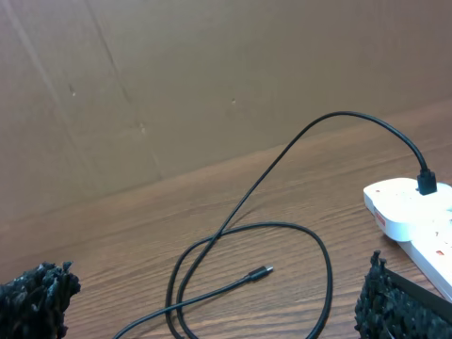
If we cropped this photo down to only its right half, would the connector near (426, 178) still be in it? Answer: Yes.
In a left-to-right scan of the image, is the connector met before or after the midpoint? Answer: After.
